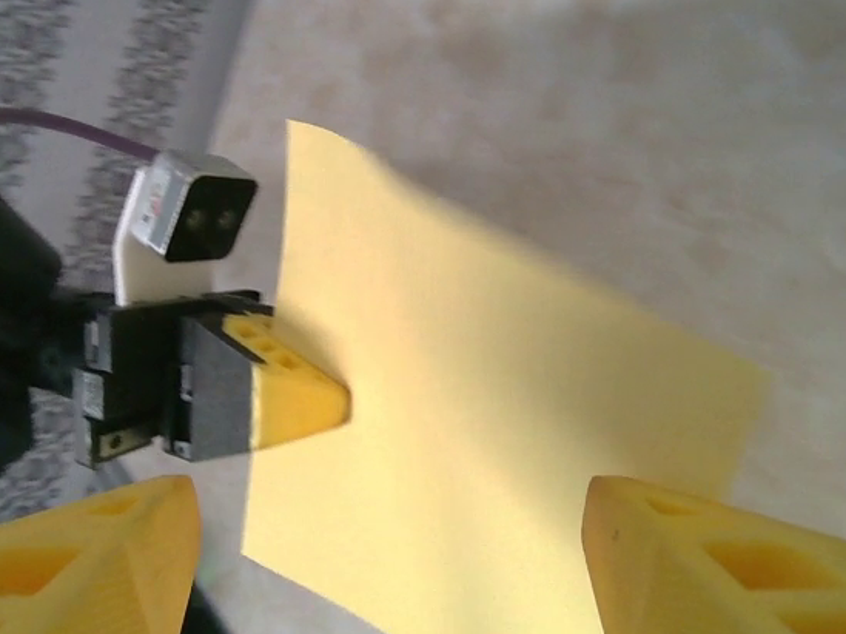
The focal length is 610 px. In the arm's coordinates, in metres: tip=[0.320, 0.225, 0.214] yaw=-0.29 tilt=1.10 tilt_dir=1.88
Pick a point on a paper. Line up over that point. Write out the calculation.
Paper: at (509, 380)
Going straight down, the gripper lands at: (800, 510)
Gap right in the picture ≈ -0.037 m
Gap up in the picture ≈ 0.038 m
Picture right, in the arm's axes = (cos(yaw), sin(yaw)) = (cos(-0.29), sin(-0.29)) = (0.958, -0.286)
Picture up, in the arm's axes = (-sin(yaw), cos(yaw)) = (0.286, 0.958)
Move = gap right × picture right + gap up × picture up = -0.037 × (0.958, -0.286) + 0.038 × (0.286, 0.958) = (-0.025, 0.047) m
Target = tip + move = (0.320, 0.225) + (-0.025, 0.047) = (0.295, 0.272) m
Distance to move = √((-0.025)² + 0.047²) = 0.053 m
Lined up before moving (within 0.02 m)? 0.053 ≥ 0.02, so no
